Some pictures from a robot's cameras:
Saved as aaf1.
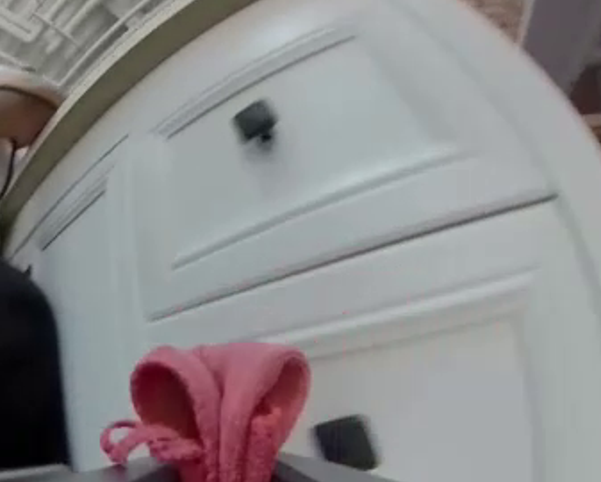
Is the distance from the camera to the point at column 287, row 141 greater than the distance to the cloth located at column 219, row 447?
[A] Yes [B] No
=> A
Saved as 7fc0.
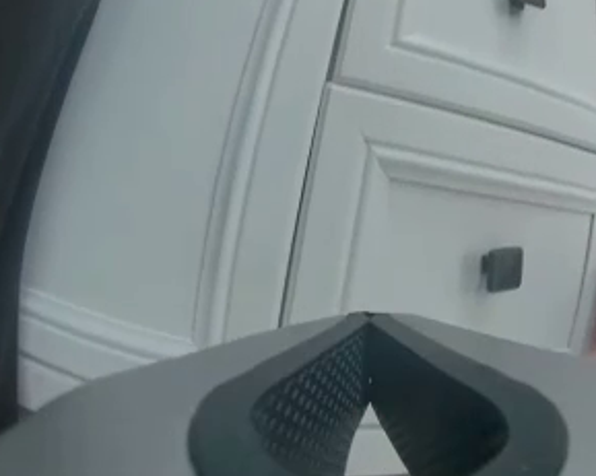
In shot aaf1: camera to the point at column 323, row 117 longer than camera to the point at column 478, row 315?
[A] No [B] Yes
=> B
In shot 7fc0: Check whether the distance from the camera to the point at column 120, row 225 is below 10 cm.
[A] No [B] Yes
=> A
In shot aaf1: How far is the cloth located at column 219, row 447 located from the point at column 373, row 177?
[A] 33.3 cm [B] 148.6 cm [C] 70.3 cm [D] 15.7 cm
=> D
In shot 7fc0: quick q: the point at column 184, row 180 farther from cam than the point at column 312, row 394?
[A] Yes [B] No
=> A
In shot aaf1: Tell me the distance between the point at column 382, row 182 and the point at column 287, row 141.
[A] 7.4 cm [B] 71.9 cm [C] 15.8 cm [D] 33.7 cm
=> A
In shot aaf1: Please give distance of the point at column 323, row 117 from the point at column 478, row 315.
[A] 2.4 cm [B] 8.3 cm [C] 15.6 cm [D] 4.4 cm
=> C
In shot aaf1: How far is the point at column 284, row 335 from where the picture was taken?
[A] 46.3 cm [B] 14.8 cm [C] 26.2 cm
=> B
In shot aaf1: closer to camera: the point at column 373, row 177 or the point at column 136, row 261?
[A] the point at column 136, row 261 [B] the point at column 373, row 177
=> B
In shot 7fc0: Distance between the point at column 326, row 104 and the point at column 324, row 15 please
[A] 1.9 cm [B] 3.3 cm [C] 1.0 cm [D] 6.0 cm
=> D
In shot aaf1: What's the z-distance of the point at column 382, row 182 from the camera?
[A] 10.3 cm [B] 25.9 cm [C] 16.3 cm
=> C
